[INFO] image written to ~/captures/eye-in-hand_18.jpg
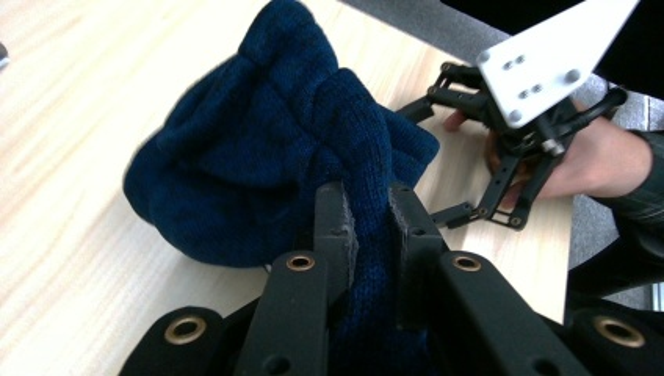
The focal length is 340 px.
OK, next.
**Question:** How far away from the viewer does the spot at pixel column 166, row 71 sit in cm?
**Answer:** 30.2 cm.

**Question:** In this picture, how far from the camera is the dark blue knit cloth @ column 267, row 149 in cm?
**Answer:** 15.3 cm.

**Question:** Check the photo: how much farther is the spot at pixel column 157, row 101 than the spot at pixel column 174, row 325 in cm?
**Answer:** 23.0 cm.

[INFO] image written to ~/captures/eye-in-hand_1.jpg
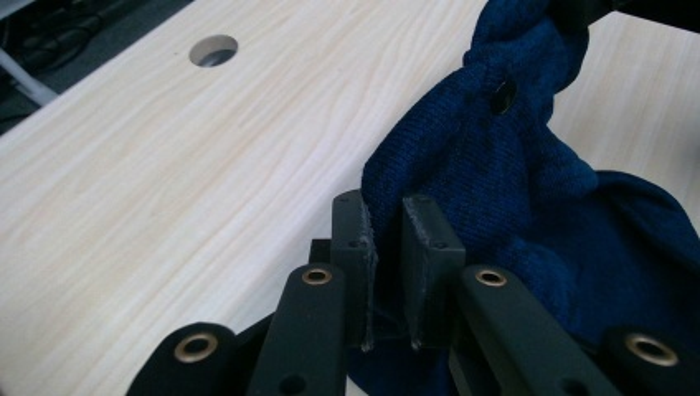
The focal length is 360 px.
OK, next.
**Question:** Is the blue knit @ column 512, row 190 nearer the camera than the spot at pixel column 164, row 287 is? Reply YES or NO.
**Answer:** YES.

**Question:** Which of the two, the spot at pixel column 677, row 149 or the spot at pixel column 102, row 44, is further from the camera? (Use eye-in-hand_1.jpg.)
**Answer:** The spot at pixel column 102, row 44.

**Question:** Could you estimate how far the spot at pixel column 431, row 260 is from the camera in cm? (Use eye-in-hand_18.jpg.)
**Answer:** 8.0 cm.

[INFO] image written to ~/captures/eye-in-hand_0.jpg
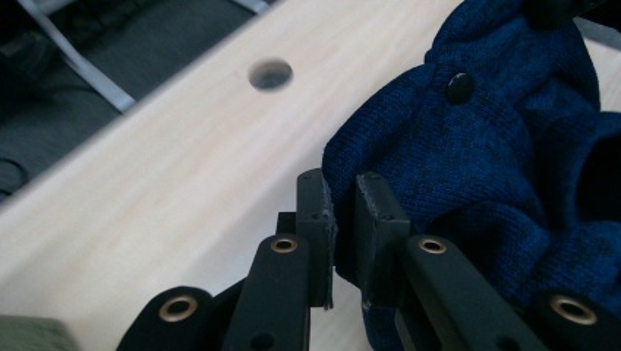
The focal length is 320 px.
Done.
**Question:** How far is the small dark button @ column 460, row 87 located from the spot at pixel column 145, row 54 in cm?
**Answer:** 160.8 cm.

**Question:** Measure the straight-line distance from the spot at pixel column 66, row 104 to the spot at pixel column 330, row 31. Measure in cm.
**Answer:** 139.8 cm.

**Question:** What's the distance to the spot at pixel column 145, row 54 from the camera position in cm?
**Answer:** 141.8 cm.

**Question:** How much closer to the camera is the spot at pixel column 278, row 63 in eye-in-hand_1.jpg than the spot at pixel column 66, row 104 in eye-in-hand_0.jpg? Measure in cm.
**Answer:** 96.9 cm.

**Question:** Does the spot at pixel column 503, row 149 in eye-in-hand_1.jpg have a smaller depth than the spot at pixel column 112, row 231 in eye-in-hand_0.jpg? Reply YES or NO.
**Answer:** YES.

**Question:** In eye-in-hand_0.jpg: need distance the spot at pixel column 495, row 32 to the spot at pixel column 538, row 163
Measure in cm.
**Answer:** 6.0 cm.

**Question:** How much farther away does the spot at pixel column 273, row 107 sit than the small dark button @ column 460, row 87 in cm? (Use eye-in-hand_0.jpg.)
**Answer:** 21.9 cm.

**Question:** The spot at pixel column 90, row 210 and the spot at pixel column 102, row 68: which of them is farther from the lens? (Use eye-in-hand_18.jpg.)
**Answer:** The spot at pixel column 102, row 68.

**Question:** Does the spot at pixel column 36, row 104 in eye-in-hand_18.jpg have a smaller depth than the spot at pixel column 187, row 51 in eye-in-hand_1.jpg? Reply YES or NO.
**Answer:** YES.

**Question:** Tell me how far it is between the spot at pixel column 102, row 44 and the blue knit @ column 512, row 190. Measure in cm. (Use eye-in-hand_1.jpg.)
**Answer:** 183.5 cm.

